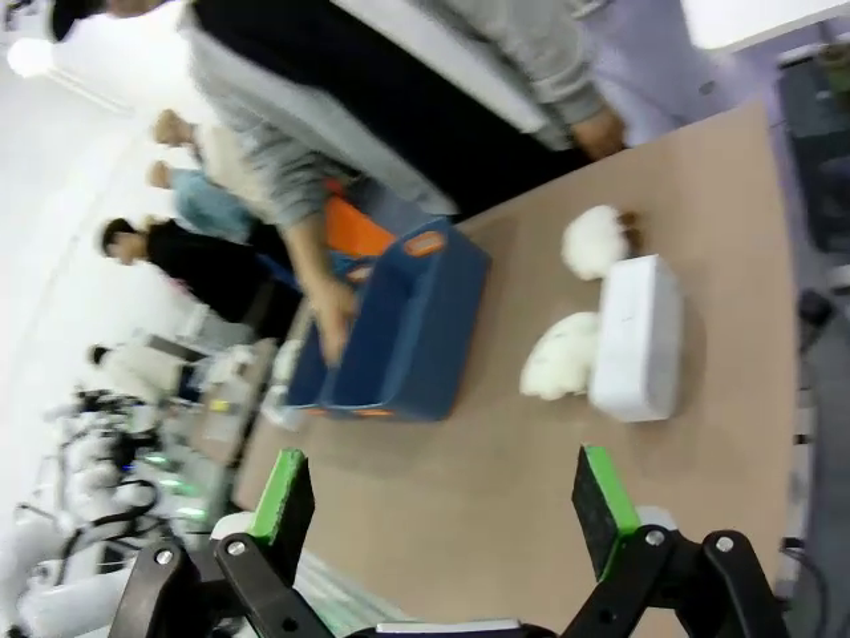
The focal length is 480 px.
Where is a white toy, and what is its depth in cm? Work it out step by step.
Position in the image: (559, 364)
Endpoints: (549, 399), (570, 316)
Apparent size = sqrt((570 - 549)^2 + (399 - 316)^2) = 86 px
Real size: about 8.5 cm
Depth = focal length * real size / apparent size = 480 * 8.5 / 86 = 47.4 cm
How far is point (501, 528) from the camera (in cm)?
46.4
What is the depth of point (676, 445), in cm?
35.5
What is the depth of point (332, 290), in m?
0.800
